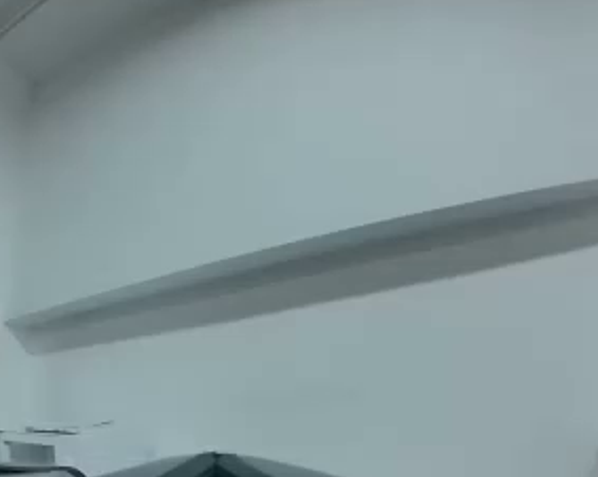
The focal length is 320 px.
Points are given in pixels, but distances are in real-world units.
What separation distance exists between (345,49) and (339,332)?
1.030m

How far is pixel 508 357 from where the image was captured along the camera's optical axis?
846 mm

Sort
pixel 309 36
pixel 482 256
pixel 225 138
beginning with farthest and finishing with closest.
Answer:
1. pixel 309 36
2. pixel 225 138
3. pixel 482 256

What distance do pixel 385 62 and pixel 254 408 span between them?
1.268 m

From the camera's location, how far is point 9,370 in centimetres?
92.8

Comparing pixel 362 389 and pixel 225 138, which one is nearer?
pixel 362 389

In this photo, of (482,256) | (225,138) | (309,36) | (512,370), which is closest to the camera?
(512,370)

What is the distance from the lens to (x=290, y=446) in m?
0.824

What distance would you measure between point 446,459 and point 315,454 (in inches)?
15.04

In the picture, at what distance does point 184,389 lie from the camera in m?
0.931

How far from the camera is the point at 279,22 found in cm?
131.9

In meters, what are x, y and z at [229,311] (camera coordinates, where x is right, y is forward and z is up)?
(-0.228, 1.019, -0.240)

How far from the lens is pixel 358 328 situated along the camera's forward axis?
3.088 feet

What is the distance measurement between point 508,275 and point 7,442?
66.39 inches

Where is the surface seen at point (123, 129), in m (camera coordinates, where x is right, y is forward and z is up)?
(-0.724, 1.235, 0.498)

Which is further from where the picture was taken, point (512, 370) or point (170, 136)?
point (170, 136)

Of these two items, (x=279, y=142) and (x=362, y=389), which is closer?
(x=362, y=389)

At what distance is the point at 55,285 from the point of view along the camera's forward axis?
3.263ft

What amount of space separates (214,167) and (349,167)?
439 mm

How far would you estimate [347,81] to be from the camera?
112.4 cm

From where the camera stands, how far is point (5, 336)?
0.970 meters

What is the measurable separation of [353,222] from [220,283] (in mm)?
486

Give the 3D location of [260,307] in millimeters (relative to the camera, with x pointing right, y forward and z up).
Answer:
(-120, 1009, -220)
